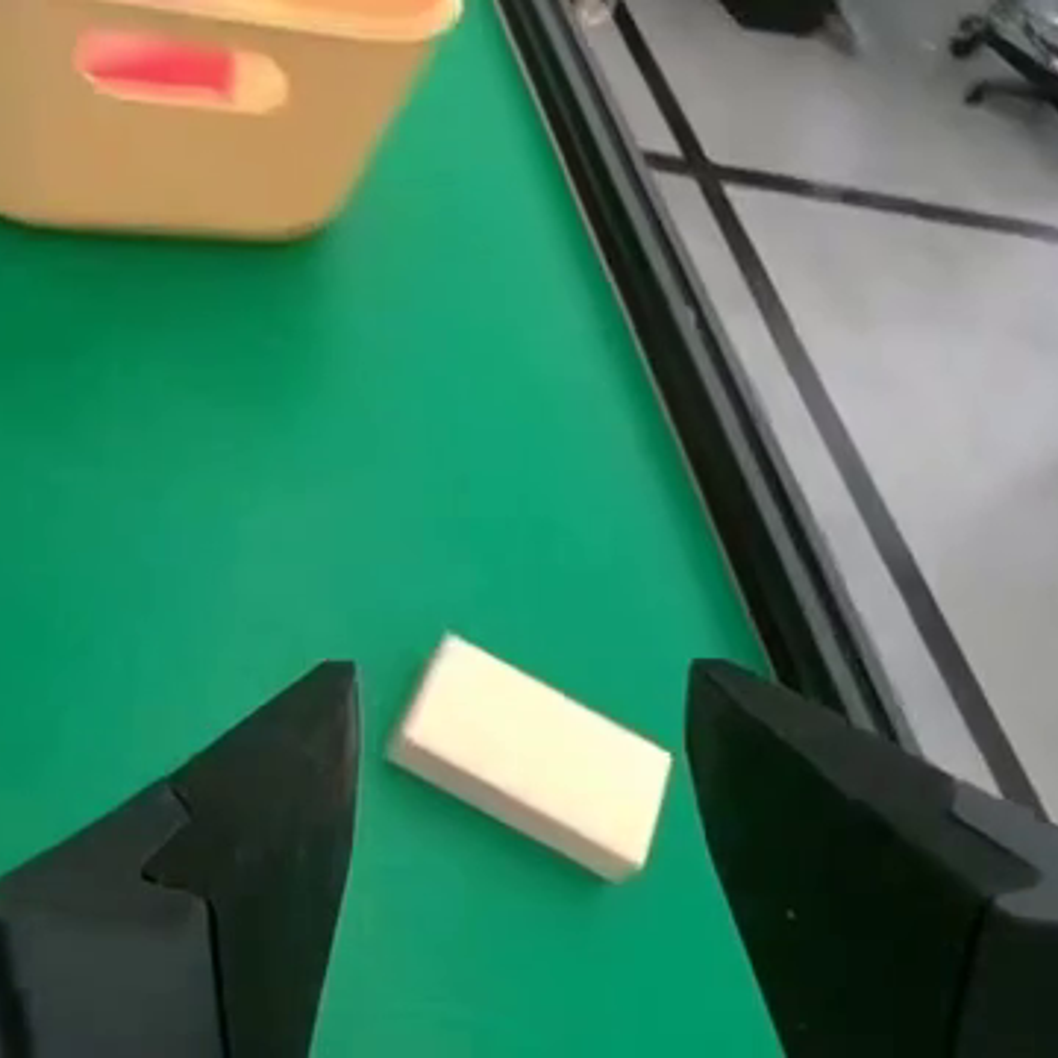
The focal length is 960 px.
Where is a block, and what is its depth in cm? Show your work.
Location: (530, 756)
Edge pixels: (416, 694), (656, 826)
Size in pixels = sqrt((656 - 416)**2 + (826 - 694)**2) = 274 px
Physical size ~ 6.3 cm
Distance = focal length * physical size / size in pixels = 960 * 6.3 / 274 = 22.1 cm
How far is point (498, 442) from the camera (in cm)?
28.0
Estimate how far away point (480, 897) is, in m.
0.206
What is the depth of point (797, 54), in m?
2.536
